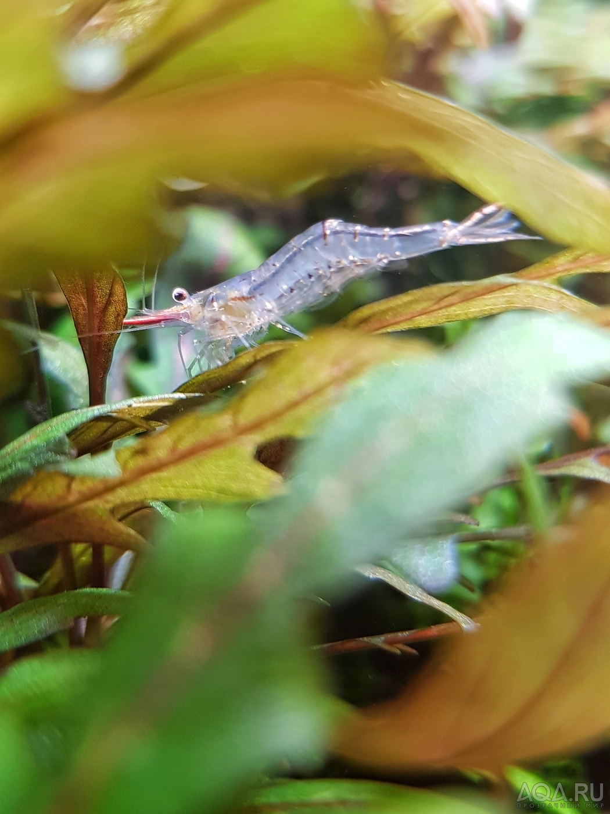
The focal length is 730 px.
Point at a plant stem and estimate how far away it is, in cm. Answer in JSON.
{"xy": [38, 360], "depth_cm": 6.2}
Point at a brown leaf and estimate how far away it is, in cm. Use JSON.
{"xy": [96, 318], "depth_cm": 5.3}
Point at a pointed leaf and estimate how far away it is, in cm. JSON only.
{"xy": [132, 419], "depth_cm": 4.6}
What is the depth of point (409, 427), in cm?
2.9
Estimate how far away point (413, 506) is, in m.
0.027
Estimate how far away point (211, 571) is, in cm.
2.7
